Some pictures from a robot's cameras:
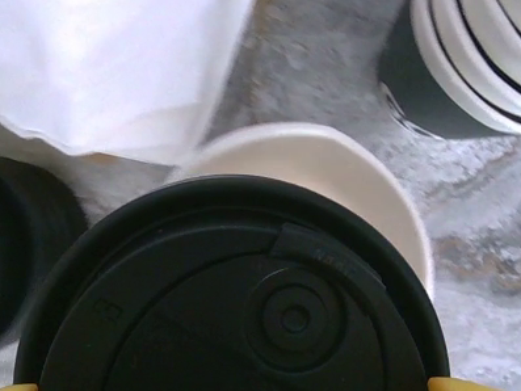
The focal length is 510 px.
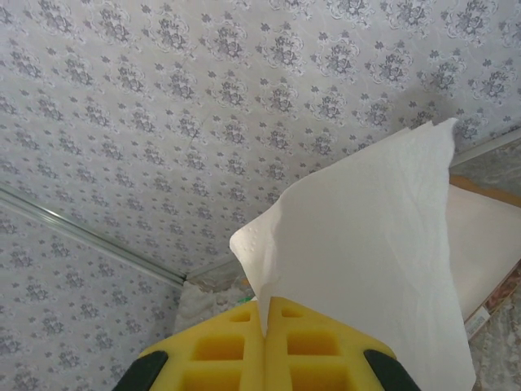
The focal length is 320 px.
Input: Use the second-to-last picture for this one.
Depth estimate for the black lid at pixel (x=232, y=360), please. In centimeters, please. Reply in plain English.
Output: Measured from the camera, the black lid at pixel (x=232, y=360) is 9 cm away.
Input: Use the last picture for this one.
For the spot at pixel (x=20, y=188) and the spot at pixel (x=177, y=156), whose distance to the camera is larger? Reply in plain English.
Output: As for the spot at pixel (x=20, y=188) and the spot at pixel (x=177, y=156), the farther away is the spot at pixel (x=20, y=188).
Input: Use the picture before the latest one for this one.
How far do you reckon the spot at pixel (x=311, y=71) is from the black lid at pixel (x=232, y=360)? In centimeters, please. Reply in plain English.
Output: Straight-line distance, the spot at pixel (x=311, y=71) to the black lid at pixel (x=232, y=360): 20 cm.
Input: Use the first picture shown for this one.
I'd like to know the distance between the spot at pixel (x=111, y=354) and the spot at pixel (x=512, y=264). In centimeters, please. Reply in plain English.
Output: From the spot at pixel (x=111, y=354) to the spot at pixel (x=512, y=264) it is 23 cm.
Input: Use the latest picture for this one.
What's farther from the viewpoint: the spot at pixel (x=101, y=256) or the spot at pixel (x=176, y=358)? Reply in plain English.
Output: Measured from the camera, the farther of the spot at pixel (x=101, y=256) and the spot at pixel (x=176, y=358) is the spot at pixel (x=101, y=256).
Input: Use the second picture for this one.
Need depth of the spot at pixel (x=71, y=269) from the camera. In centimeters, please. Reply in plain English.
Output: The picture puts the spot at pixel (x=71, y=269) at a depth of 82 cm.
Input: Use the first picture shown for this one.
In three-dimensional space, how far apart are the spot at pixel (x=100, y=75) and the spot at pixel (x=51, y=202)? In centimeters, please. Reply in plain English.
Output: The distance from the spot at pixel (x=100, y=75) to the spot at pixel (x=51, y=202) is 7 cm.
